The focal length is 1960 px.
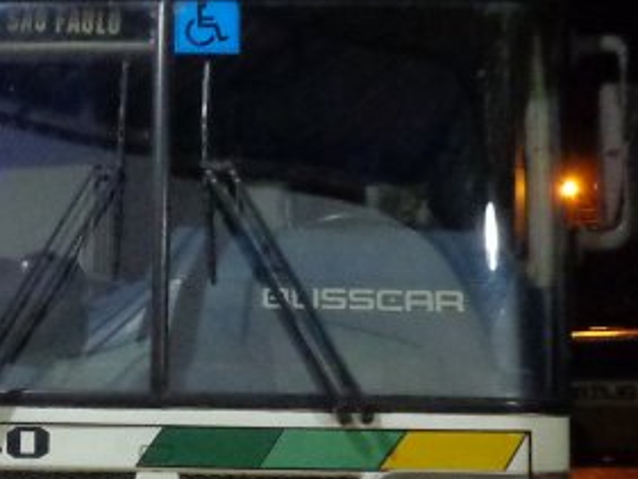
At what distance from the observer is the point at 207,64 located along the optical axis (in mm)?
6576

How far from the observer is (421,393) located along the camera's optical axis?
634cm

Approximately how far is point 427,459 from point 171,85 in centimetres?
150

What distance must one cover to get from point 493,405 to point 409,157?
89 cm

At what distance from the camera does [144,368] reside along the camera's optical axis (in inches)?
250

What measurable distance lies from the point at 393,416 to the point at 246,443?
0.48 metres

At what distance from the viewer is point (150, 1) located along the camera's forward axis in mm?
6583

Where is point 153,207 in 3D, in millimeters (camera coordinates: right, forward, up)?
(-547, 6462, 105)

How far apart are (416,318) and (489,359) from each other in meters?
0.27

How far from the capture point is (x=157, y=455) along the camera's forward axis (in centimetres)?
630

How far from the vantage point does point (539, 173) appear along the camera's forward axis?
21.5ft

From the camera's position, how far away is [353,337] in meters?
6.40

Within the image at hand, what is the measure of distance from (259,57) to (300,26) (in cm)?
18

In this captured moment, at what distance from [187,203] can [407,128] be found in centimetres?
79

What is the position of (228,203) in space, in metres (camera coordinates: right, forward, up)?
(-0.30, 6.50, 0.12)

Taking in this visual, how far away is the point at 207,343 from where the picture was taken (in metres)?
6.40

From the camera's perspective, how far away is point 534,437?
6345 millimetres

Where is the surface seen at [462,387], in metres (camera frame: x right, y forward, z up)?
(0.46, 6.37, -0.48)
